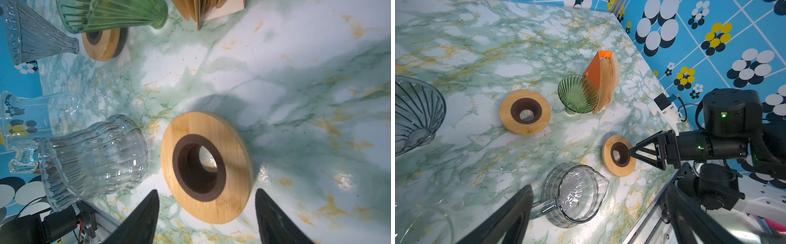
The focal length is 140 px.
the surface at column 191, row 11 camera range (m): 0.115
the surface at column 333, row 22 distance from the surface at column 155, row 10 (m): 0.157
shallower of the surface at column 76, row 236 and the surface at column 223, row 65: surface at column 223, row 65
camera depth of the surface at column 301, row 58 (m): 0.101
deeper object, the surface at column 155, row 10 vs the surface at column 333, row 22: surface at column 155, row 10
the surface at column 92, row 212 range from camera (m): 0.347
